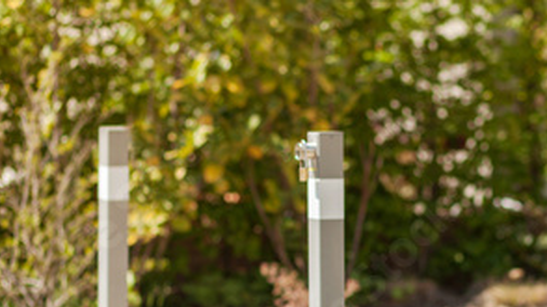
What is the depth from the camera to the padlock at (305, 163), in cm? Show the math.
Edge pixels: (303, 140), (303, 182)
True span across the view ~ 16.6 cm
Apparent span = 182 - 140 = 42 px
Focal length ~ 1480 px
Distance = focal length * true span / apparent span = 1480 * 16.6 / 42 = 585.0 cm
